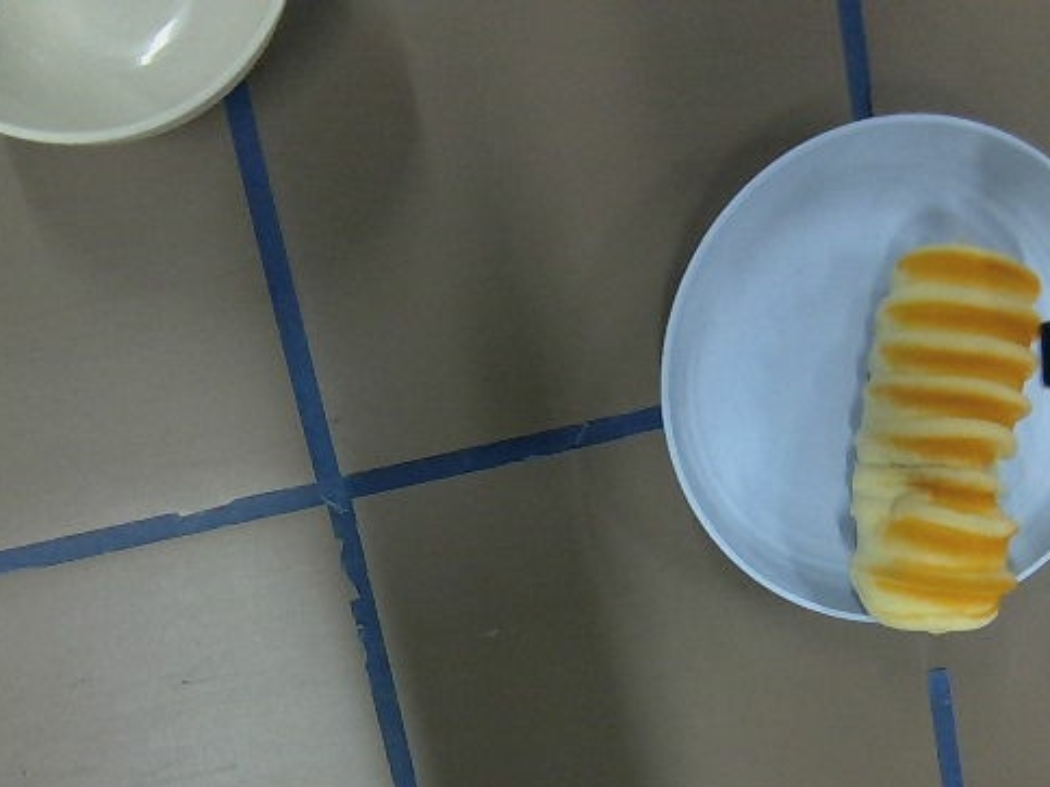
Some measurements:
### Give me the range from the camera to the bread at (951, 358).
38.4 cm

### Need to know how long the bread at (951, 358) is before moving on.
14.9 cm

